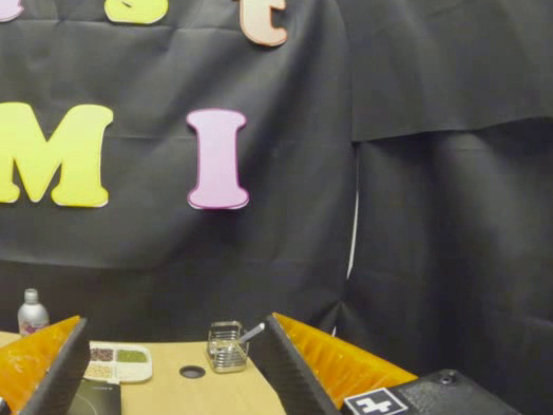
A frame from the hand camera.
**Depth to the spot at pixel (129, 356), please. Give it in centimeters. No need to be exact. Answer in a sentence.**
From where the picture was taken, the spot at pixel (129, 356) is about 63 cm away.

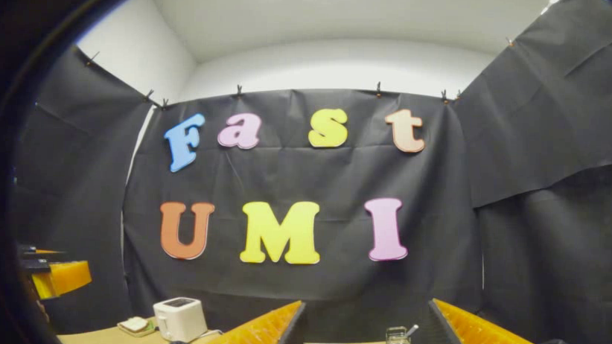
**Depth to the spot at pixel (528, 300), please. Give it in centimeters. No need to be exact. Answer in a sentence.**
From where the picture was taken, the spot at pixel (528, 300) is about 43 cm away.

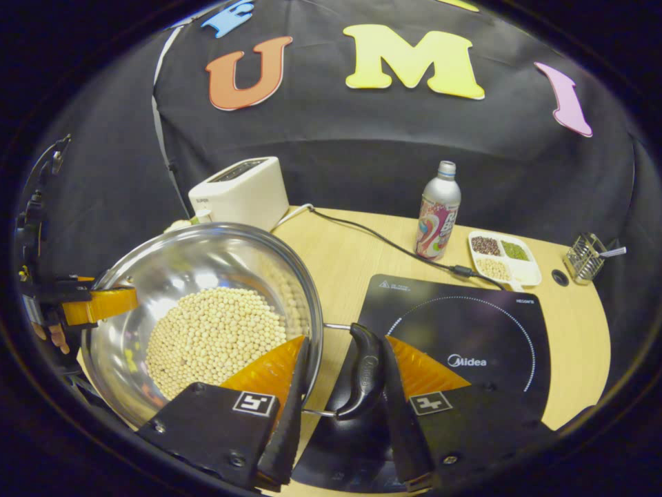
**Depth to the spot at pixel (348, 295), please. Give it in centimeters. No need to be exact. Answer in a sentence.**
From where the picture was taken, the spot at pixel (348, 295) is about 35 cm away.

